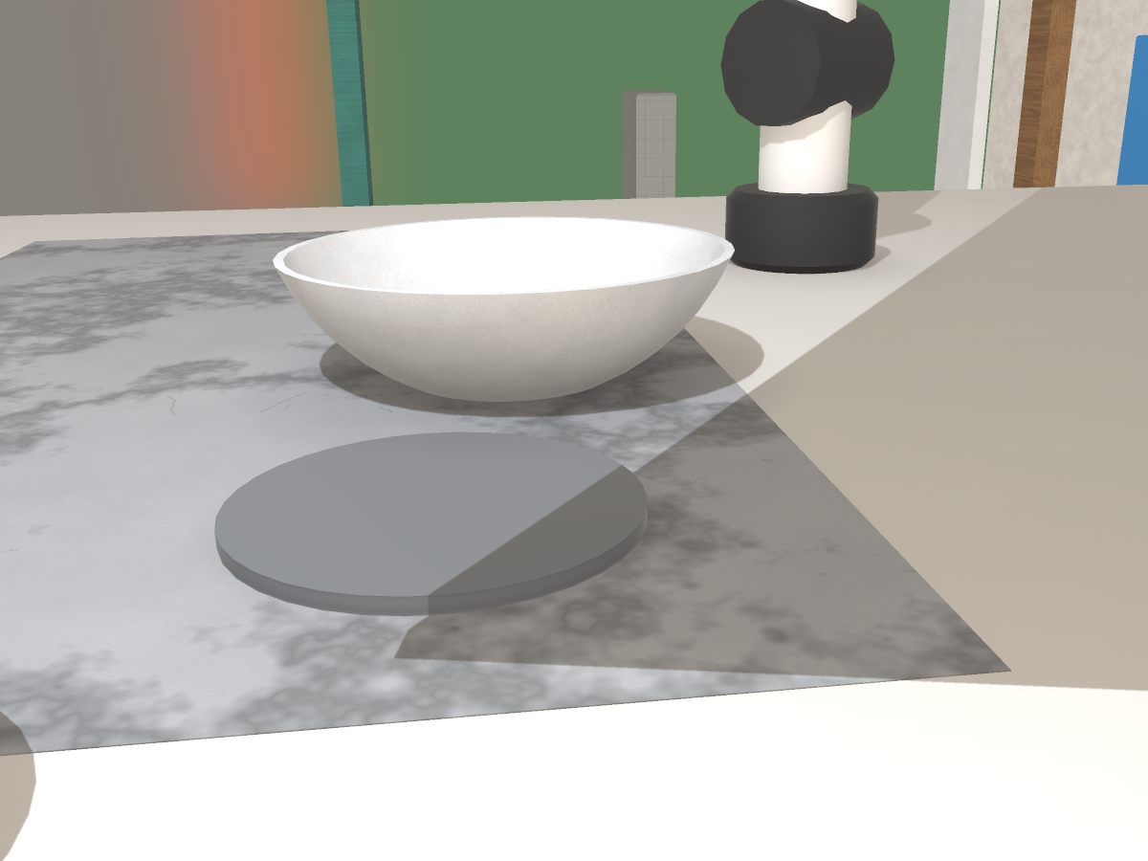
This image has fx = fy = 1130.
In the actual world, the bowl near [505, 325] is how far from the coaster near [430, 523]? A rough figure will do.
73 mm.
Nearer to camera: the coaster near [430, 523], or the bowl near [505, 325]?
The coaster.
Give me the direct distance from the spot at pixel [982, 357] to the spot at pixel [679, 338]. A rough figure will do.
102 mm.
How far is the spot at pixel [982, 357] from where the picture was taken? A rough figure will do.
375 mm.
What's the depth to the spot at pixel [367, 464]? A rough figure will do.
274 mm.
